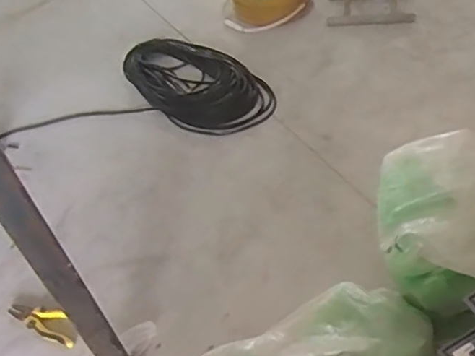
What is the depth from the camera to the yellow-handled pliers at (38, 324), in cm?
120.7
